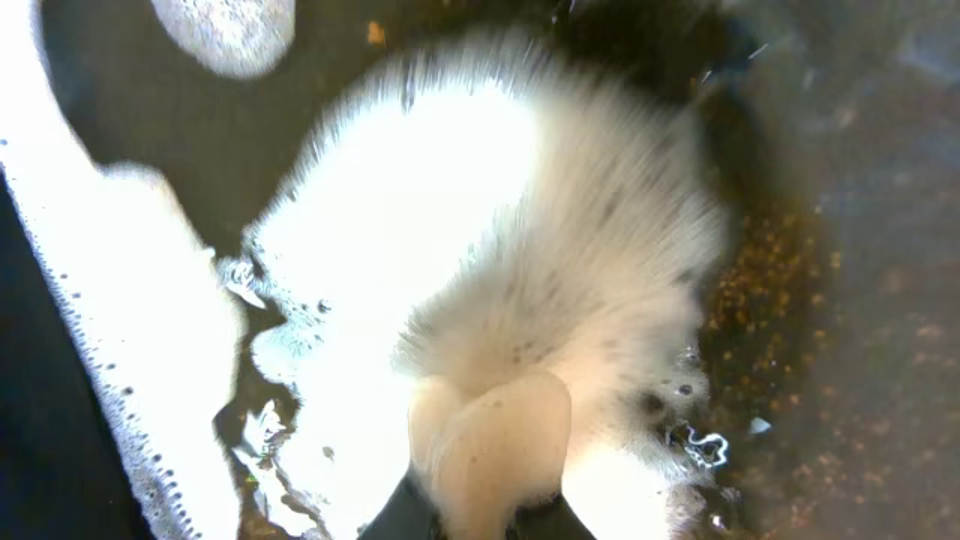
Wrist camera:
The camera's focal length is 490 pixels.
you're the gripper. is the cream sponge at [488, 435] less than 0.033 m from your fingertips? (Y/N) Y
